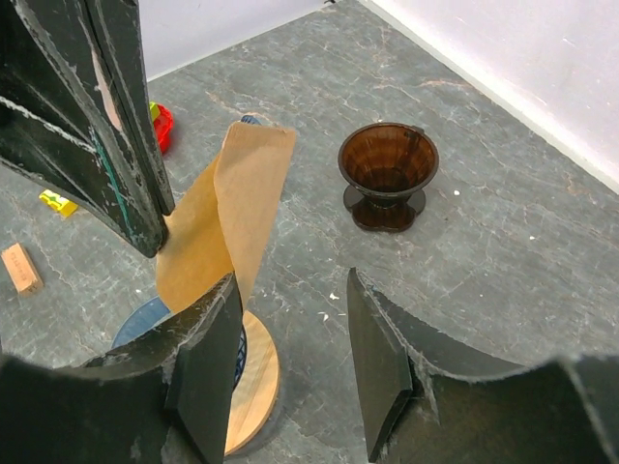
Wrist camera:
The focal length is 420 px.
Need depth of the spot at pixel column 250, row 217 from the camera. Answer in a sentence.
=> Relative to the camera, the spot at pixel column 250, row 217 sits at a depth of 137 mm.
Give the range difference of the spot at pixel column 279, row 123 relative to the spot at pixel column 409, row 369. Answer in a sentence.
=> From the viewpoint, the spot at pixel column 279, row 123 is farther than the spot at pixel column 409, row 369 by approximately 541 mm.
Where along the depth axis is the spot at pixel column 165, row 421, counting from the camera? Answer in a sentence.
=> The spot at pixel column 165, row 421 has a depth from the camera of 62 mm.
Estimate how far from the lens the spot at pixel column 9, row 72 is. Answer in a sentence.
=> The spot at pixel column 9, row 72 lies at roughly 130 mm from the camera.
Judging from the image, how far is the spot at pixel column 250, row 217 from the spot at pixel column 409, row 369? Answer in a sentence.
=> A straight line from the spot at pixel column 250, row 217 to the spot at pixel column 409, row 369 would be 80 mm long.
